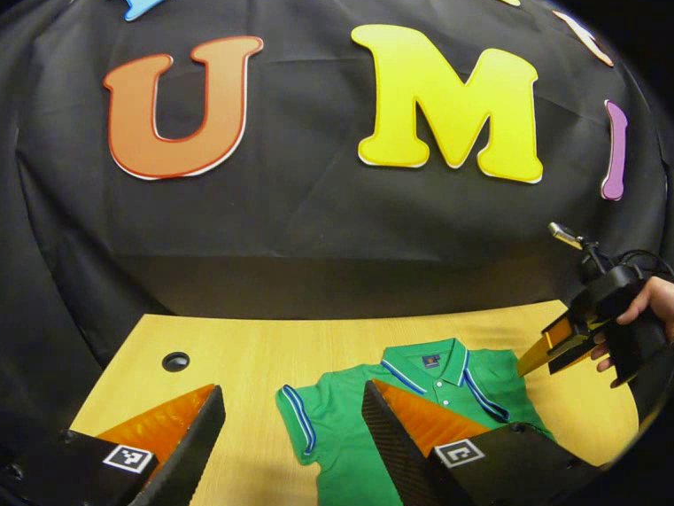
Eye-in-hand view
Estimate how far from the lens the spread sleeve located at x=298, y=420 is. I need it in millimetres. Looks like 318 millimeters.
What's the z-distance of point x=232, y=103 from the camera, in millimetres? 342 millimeters.
